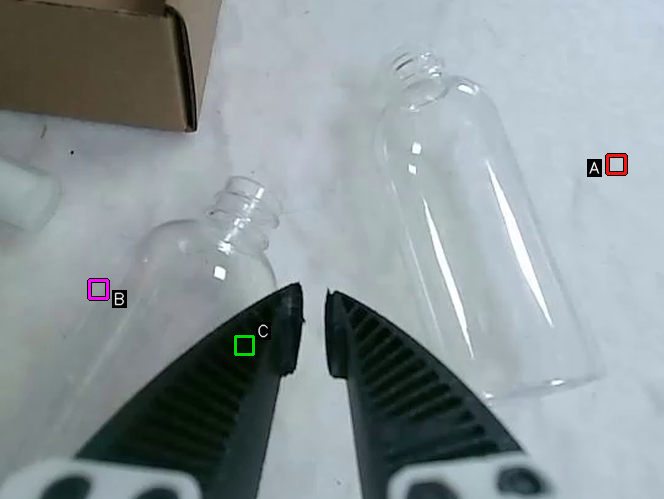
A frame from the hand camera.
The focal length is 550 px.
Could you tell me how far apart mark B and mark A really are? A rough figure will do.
19 centimetres
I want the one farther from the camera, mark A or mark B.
Mark A
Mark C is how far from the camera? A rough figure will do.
11 centimetres
